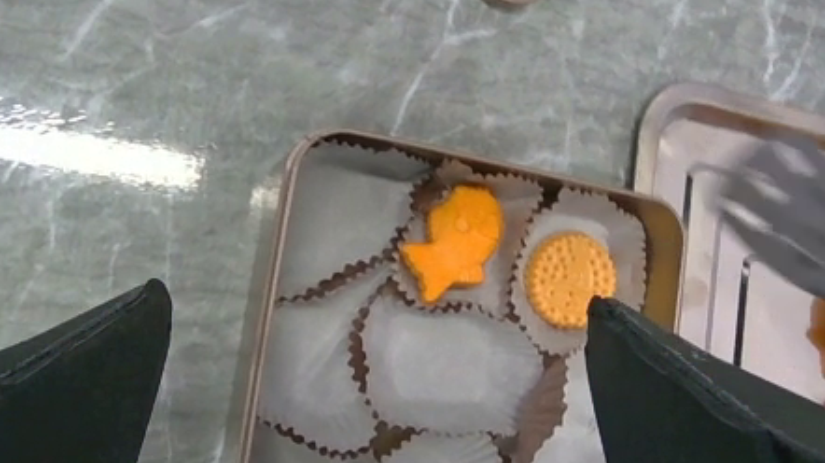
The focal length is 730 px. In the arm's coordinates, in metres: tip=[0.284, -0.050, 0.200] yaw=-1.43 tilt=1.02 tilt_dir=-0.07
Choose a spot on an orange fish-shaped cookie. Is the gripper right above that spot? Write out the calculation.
Orange fish-shaped cookie: pixel (467, 221)
Spot straight below the gripper: (269, 301)
Error right in the picture ≈ 0.095 m
Error up in the picture ≈ 0.038 m
Picture right, in the arm's axes = (cos(yaw), sin(yaw)) = (cos(-1.43), sin(-1.43)) = (0.140, -0.990)
Picture up, in the arm's axes = (-sin(yaw), cos(yaw)) = (0.990, 0.140)
Move = error right × picture right + error up × picture up = 0.095 × (0.140, -0.990) + 0.038 × (0.990, 0.140) = (0.051, -0.089) m
New position = tip + move = (0.284, -0.050) + (0.051, -0.089) = (0.335, -0.139) m
Length of the move = √(0.051² + (-0.089)²) = 0.103 m
Lined up (within 0.02 m)? 0.103 ≥ 0.02, so no
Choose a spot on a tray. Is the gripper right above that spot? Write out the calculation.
Tray: pixel (745, 314)
Spot straight below the gripper: (269, 301)
Error right in the picture ≈ 0.276 m
Error up in the picture ≈ -0.004 m
Picture right, in the arm's axes = (cos(yaw), sin(yaw)) = (cos(-1.43), sin(-1.43)) = (0.140, -0.990)
Picture up, in the arm's axes = (-sin(yaw), cos(yaw)) = (0.990, 0.140)
Move = error right × picture right + error up × picture up = 0.276 × (0.140, -0.990) + (-0.004) × (0.990, 0.140) = (0.035, -0.274) m
New position = tip + move = (0.284, -0.050) + (0.035, -0.274) = (0.319, -0.324) m
Length of the move = √(0.035² + (-0.274)²) = 0.276 m
Lined up (within 0.02 m)? 0.276 ≥ 0.02, so no
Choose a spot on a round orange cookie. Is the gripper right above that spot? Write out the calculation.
Round orange cookie: pixel (570, 267)
Spot straight below the gripper: (269, 301)
Error right in the picture ≈ 0.152 m
Error up in the picture ≈ 0.019 m
Picture right, in the arm's axes = (cos(yaw), sin(yaw)) = (cos(-1.43), sin(-1.43)) = (0.140, -0.990)
Picture up, in the arm's axes = (-sin(yaw), cos(yaw)) = (0.990, 0.140)
Move = error right × picture right + error up × picture up = 0.152 × (0.140, -0.990) + 0.019 × (0.990, 0.140) = (0.040, -0.148) m
New position = tip + move = (0.284, -0.050) + (0.040, -0.148) = (0.324, -0.198) m
Length of the move = √(0.040² + (-0.148)²) = 0.153 m
Lined up (within 0.02 m)? 0.153 ≥ 0.02, so no
